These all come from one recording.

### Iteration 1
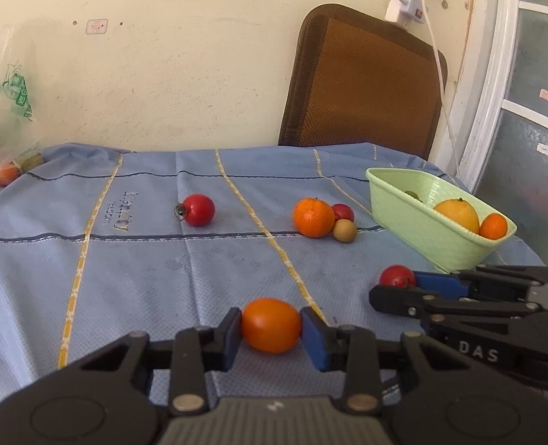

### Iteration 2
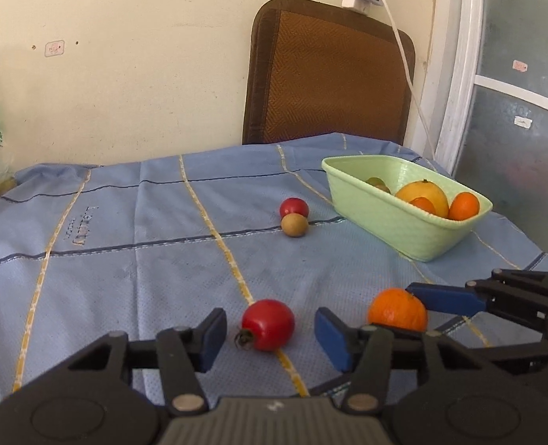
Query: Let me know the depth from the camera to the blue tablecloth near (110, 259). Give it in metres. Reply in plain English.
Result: Roughly 0.210 metres from the viewpoint.
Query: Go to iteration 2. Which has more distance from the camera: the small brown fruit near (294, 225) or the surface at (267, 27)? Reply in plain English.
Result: Looks like the surface at (267, 27).
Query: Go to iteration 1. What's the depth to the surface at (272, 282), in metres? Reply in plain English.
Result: Looks like 0.203 metres.
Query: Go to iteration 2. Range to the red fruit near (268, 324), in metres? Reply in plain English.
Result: The red fruit near (268, 324) sits about 0.143 metres away.
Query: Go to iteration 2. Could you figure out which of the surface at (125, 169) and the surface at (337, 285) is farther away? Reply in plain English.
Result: The surface at (125, 169).
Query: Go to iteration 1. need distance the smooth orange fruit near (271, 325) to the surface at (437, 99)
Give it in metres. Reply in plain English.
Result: approx 0.656 metres
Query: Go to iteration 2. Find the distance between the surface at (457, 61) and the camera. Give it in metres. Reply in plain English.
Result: The camera is 0.507 metres from the surface at (457, 61).
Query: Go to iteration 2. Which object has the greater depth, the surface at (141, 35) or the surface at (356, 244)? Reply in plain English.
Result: The surface at (141, 35) is farther.
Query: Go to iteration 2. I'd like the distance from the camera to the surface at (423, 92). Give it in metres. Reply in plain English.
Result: It's about 0.600 metres away.
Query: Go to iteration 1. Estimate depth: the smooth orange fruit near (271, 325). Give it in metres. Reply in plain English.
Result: 0.131 metres, roughly.
